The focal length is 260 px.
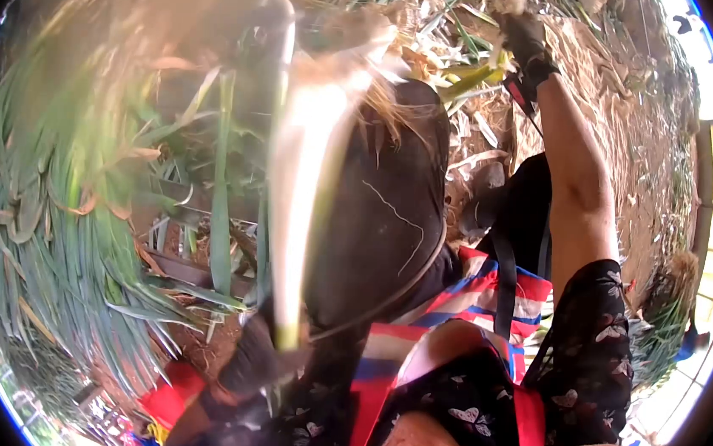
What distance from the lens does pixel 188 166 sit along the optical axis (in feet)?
2.181

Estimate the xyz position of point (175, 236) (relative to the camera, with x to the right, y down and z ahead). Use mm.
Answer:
(-596, 54, 714)

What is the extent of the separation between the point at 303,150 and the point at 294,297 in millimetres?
147

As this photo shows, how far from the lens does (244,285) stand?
42.2cm

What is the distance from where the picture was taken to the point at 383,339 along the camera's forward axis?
0.262 metres

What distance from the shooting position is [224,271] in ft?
1.305

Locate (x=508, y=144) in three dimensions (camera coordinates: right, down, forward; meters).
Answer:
(0.516, -0.252, 0.741)

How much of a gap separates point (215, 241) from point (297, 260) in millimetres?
215

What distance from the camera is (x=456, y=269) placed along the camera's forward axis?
37.7 cm

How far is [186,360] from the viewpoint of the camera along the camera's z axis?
803 millimetres

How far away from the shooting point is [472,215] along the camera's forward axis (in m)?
0.755

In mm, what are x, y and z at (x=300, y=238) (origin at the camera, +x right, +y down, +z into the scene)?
(-54, 15, 249)

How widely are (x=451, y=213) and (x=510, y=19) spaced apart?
58.4 cm

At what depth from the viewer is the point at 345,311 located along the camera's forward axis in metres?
0.355

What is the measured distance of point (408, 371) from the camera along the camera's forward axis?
198 mm
